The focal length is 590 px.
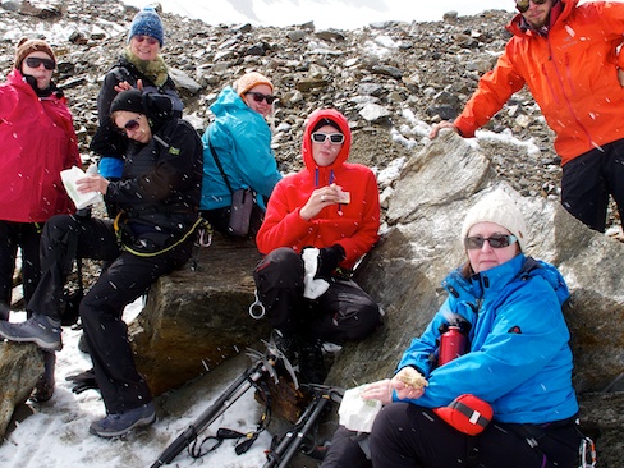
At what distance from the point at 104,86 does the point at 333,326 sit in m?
3.85

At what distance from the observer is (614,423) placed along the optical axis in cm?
430

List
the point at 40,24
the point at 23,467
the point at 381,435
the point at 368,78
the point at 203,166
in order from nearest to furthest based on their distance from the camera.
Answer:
the point at 381,435 → the point at 23,467 → the point at 203,166 → the point at 368,78 → the point at 40,24

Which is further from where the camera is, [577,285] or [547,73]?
[547,73]

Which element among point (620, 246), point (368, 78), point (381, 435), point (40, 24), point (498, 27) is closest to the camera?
point (381, 435)

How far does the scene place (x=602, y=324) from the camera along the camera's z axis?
166 inches

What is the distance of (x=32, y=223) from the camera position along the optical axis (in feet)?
20.7

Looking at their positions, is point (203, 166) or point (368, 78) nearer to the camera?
point (203, 166)

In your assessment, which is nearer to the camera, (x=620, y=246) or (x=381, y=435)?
(x=381, y=435)

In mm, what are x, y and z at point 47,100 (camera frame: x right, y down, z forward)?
(-2848, -1442, 6405)

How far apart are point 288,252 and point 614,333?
8.53 ft

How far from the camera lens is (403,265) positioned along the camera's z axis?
19.0 ft

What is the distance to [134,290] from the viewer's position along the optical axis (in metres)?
5.77

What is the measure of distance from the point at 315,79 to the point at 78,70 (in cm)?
718

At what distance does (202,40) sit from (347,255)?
13.5 metres

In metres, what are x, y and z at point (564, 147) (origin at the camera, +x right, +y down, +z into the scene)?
(2.47, -0.85, 5.76)

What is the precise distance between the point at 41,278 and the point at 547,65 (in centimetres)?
529

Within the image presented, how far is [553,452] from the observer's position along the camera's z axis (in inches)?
141

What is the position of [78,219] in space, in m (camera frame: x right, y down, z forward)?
(-2.31, -0.15, 5.89)

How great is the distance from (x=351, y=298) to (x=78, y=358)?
3633 mm

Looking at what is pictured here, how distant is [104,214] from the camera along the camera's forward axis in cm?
943

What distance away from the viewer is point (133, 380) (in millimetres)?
5586

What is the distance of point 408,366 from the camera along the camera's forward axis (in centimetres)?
405
